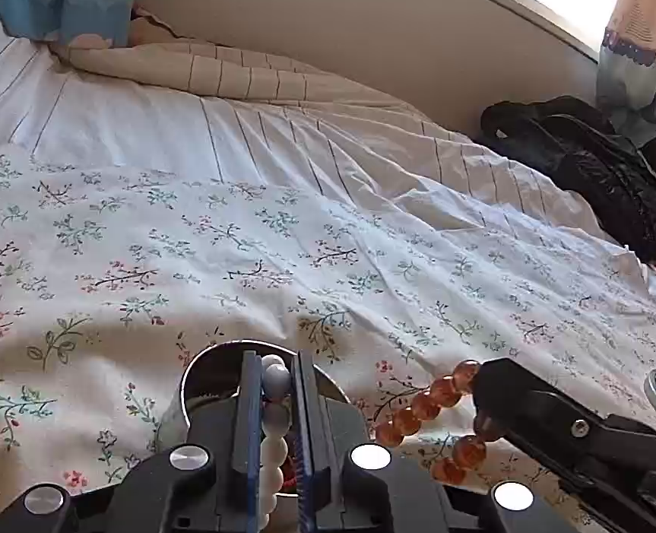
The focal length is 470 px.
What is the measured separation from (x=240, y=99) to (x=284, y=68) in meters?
0.15

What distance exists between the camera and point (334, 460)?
0.08 m

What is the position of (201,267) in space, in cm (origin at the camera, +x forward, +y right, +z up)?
(37.4, -10.3, -0.1)

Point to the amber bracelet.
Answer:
[425, 407]

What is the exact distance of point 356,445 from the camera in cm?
8.8

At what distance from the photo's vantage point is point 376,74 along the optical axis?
1079 mm

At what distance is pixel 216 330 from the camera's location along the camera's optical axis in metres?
0.29

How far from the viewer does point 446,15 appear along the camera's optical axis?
1.05 m

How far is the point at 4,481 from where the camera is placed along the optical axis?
0.16 m

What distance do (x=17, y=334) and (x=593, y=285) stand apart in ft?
2.32

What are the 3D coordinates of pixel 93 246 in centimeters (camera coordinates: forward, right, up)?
(34.6, -18.8, 1.5)

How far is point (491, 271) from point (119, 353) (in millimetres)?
455

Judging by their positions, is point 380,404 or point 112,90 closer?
point 380,404

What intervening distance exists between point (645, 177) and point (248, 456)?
3.866ft

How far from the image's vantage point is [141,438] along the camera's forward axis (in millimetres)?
222

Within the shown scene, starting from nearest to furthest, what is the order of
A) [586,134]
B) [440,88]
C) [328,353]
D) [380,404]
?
1. [380,404]
2. [328,353]
3. [586,134]
4. [440,88]

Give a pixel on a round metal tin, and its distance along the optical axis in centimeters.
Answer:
(197,388), 23.0 centimeters

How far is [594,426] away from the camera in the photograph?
11.2 centimetres

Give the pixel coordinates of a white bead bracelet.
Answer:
(274, 438)

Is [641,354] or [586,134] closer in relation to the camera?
[641,354]
